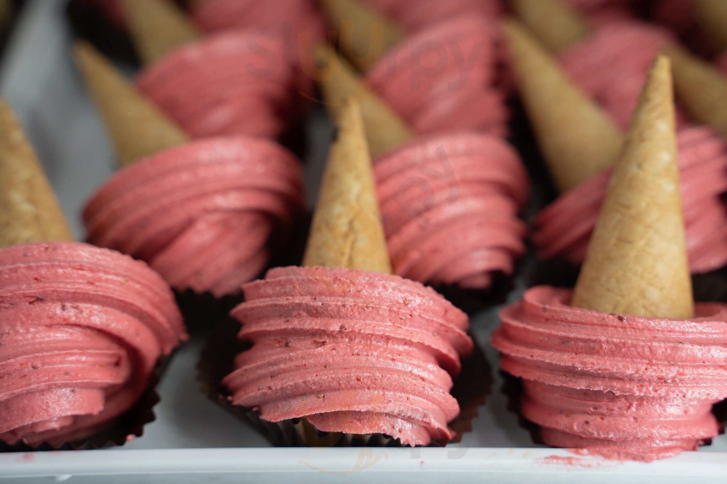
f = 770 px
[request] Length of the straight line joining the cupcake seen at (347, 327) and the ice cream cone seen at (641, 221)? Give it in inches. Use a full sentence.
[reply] The cupcake seen at (347, 327) and the ice cream cone seen at (641, 221) sit about 2.7 inches from each other.
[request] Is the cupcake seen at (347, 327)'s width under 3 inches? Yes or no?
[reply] yes
